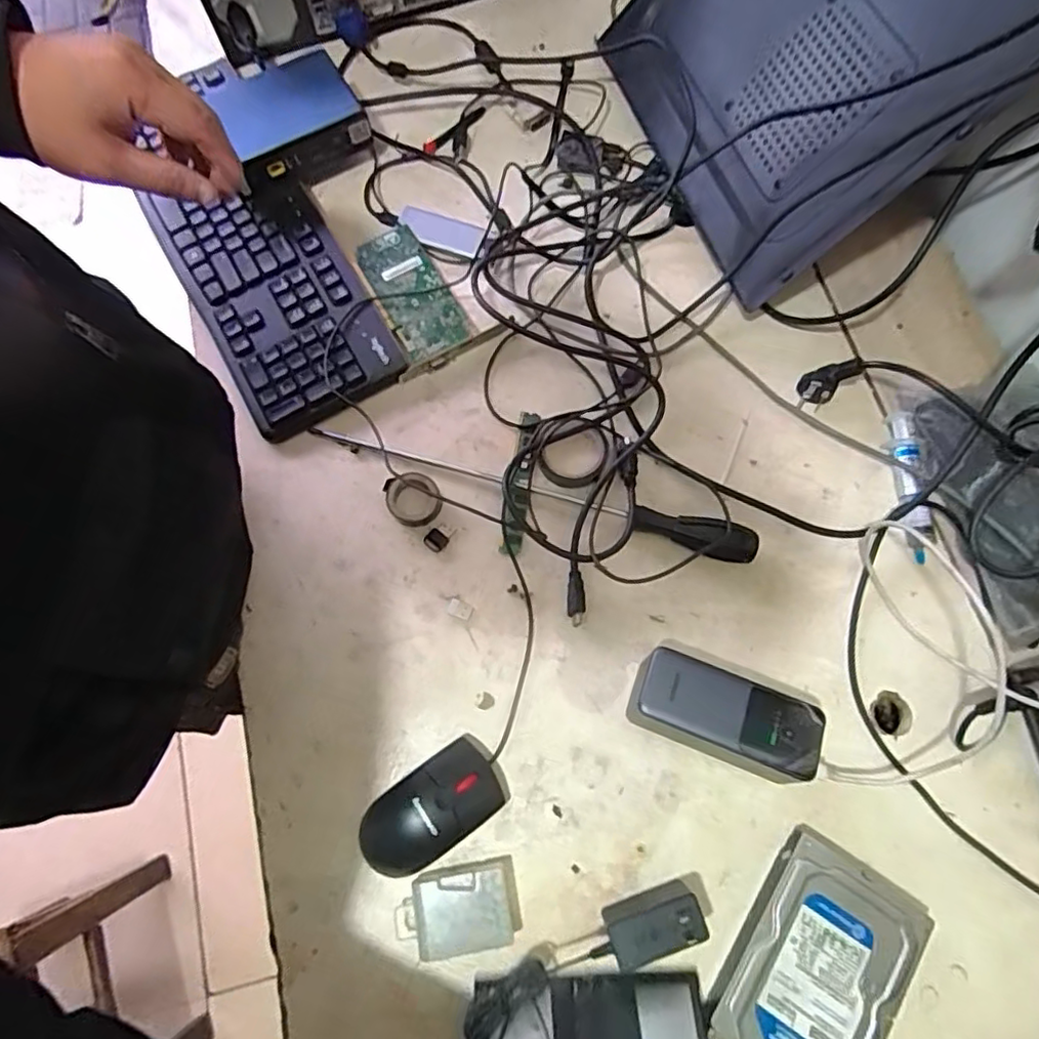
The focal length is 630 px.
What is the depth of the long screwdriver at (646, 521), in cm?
54.2
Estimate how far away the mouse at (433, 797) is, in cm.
47.5
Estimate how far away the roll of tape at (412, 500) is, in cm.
54.8
